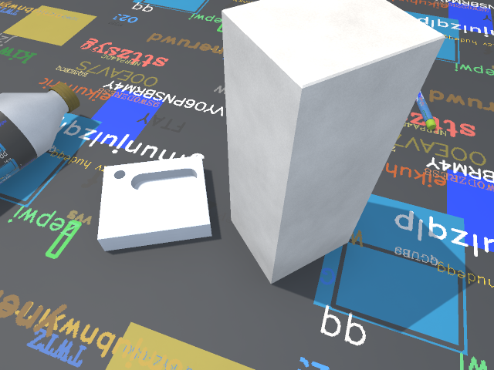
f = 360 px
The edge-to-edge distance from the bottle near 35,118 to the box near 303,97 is 19.5 cm.
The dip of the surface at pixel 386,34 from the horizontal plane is 0°.
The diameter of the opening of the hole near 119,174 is 1.0 cm.
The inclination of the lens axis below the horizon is 52°.
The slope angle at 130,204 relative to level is 0°.
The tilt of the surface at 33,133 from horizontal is 74°.
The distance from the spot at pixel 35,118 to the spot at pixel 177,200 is 15.7 cm.
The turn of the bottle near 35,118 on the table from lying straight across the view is 56°.
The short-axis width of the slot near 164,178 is 1.9 cm.
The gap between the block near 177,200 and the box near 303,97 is 1.9 cm.
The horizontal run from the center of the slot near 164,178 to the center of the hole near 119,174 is 4.3 cm.
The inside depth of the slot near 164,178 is 1.1 cm.
